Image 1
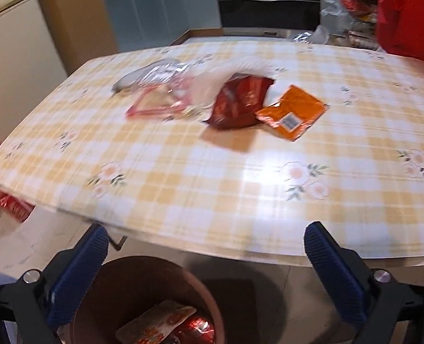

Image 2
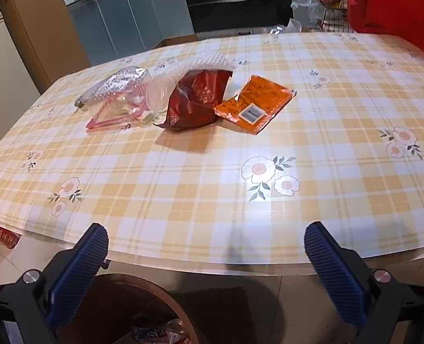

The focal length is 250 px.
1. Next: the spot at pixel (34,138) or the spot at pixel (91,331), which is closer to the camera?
The spot at pixel (91,331)
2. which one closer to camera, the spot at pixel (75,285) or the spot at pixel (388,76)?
The spot at pixel (75,285)
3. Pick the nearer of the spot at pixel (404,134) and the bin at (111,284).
The spot at pixel (404,134)
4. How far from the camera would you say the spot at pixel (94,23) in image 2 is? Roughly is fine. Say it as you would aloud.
One hundred twenty-three centimetres
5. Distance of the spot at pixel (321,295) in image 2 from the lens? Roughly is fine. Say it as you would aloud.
Fifty-seven centimetres
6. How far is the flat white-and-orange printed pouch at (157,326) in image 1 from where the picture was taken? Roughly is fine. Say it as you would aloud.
Forty-two centimetres
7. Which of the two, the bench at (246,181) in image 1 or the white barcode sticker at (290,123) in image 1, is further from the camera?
The white barcode sticker
